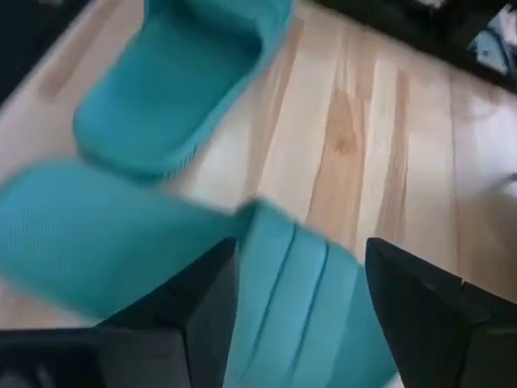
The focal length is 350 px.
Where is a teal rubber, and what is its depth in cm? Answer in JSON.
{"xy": [205, 44], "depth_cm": 29.2}
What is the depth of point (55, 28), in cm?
28.7
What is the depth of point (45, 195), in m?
0.194
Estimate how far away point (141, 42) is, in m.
0.270
